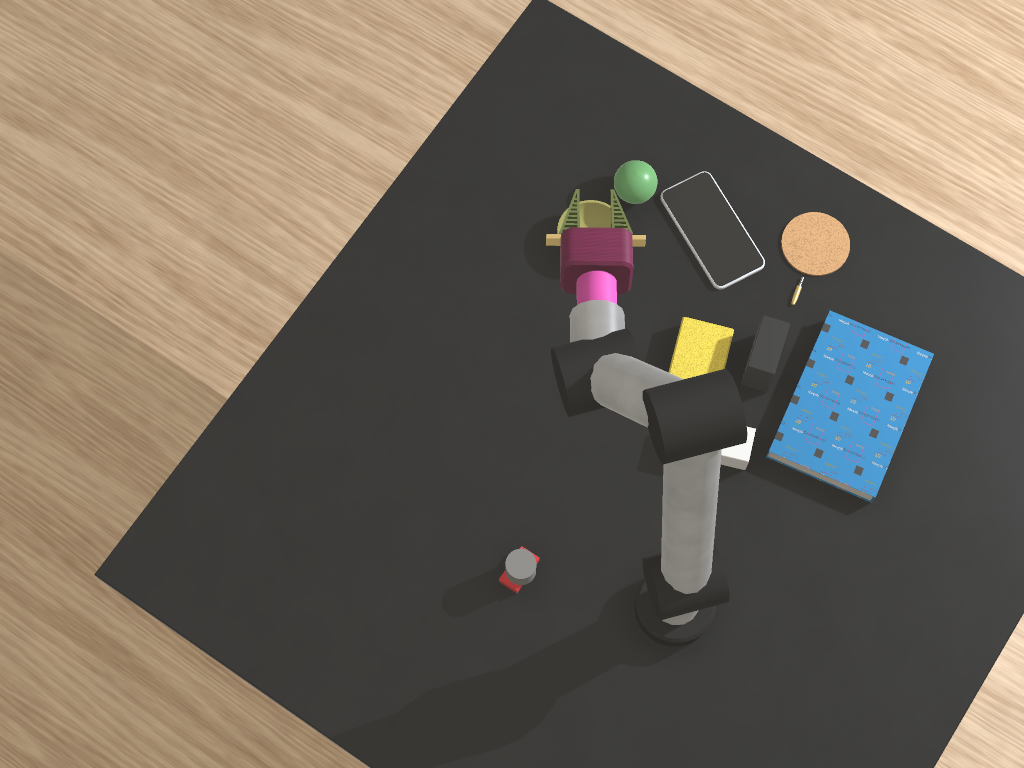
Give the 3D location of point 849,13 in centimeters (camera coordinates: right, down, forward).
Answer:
(62.8, -69.0, 314.2)

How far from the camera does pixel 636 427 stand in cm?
212.0

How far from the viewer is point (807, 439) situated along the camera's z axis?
82.12 inches

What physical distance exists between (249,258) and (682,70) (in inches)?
34.00

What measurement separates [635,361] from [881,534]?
577 millimetres

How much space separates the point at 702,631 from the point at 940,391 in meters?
0.443

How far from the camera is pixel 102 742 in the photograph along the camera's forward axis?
8.933 feet

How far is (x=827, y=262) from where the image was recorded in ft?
7.171

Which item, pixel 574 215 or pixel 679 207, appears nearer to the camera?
pixel 574 215

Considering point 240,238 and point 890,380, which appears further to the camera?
point 240,238

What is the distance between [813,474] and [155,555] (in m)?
0.818

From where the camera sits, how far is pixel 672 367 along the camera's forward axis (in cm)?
211.5

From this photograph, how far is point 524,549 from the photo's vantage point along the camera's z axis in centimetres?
201.9

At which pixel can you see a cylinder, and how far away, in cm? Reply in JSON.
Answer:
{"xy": [520, 566], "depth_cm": 201.3}

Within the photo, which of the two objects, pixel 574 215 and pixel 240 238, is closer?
pixel 574 215

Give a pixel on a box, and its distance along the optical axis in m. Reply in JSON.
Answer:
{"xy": [765, 353], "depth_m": 2.076}

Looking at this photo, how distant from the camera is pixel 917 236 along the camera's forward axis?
86.65 inches

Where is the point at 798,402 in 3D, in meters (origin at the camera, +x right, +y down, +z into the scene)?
(0.357, 0.023, 2.101)

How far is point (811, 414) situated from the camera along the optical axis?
209.6 centimetres
